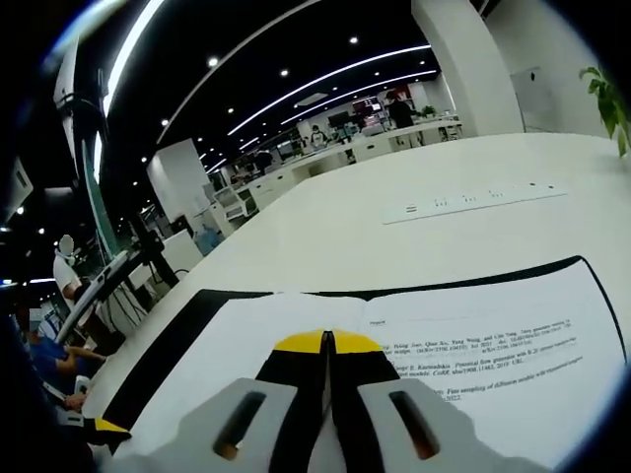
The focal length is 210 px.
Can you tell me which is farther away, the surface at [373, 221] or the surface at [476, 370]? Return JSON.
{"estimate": "surface at [373, 221]"}
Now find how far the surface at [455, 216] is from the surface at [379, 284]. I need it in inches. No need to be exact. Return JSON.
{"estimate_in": 5}
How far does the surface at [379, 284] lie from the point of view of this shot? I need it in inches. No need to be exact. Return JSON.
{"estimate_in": 7}
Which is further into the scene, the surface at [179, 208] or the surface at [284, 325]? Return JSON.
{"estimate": "surface at [179, 208]"}
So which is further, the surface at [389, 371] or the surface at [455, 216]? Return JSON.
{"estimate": "surface at [455, 216]"}
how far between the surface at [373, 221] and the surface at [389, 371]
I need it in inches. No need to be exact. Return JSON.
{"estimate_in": 9}
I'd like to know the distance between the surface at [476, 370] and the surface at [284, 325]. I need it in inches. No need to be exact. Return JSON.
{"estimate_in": 6}
